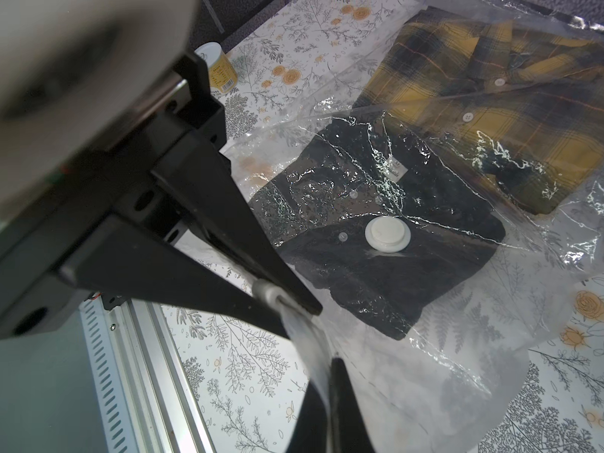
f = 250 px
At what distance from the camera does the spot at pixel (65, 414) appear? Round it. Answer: Approximately 0.40 m.
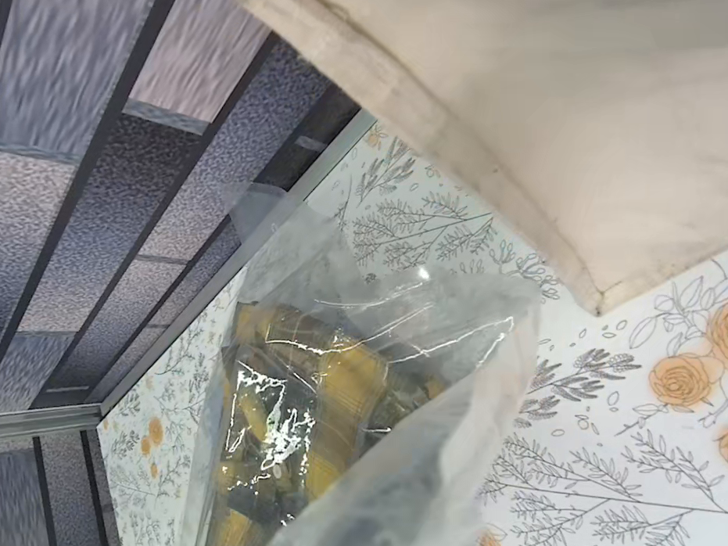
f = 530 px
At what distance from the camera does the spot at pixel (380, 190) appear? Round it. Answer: Approximately 0.49 m.
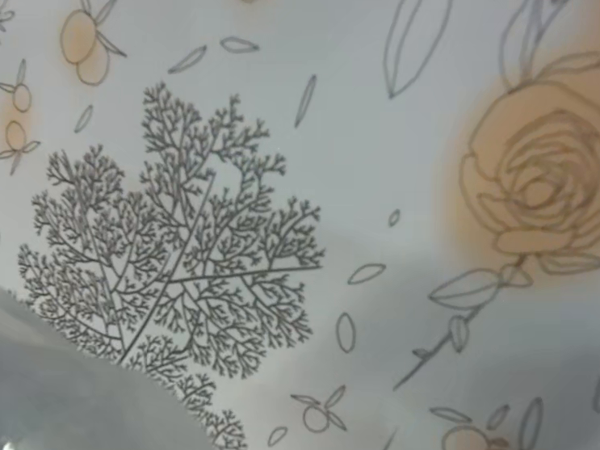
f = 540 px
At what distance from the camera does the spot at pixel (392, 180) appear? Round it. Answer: Approximately 0.10 m.
